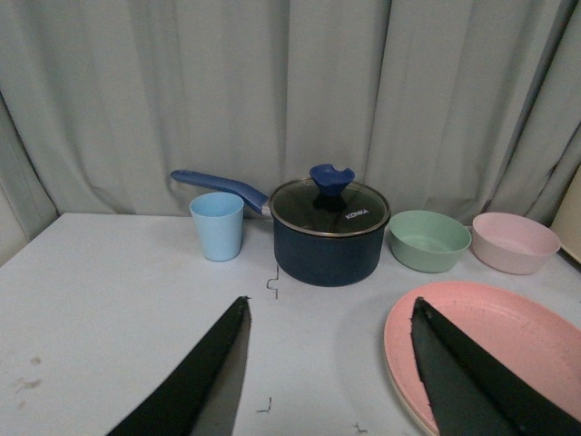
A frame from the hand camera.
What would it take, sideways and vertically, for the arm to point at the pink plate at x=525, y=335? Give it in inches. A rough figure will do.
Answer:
Needs 11 inches to the right and 10 inches down to point at the pink plate at x=525, y=335.
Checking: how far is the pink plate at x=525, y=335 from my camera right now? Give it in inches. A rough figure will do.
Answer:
It's roughly 17 inches from the lens.
